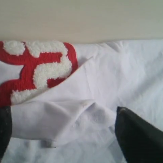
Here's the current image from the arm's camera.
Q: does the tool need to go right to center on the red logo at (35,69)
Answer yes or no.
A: no
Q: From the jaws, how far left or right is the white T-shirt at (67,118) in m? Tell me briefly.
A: Roughly 0.002m to the right for the white T-shirt at (67,118).
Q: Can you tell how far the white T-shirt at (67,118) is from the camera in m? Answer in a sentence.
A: Its depth is about 0.162m.
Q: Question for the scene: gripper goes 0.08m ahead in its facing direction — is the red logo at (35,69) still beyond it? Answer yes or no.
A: no
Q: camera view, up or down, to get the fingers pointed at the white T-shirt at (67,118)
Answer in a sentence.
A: Camera frame says down.
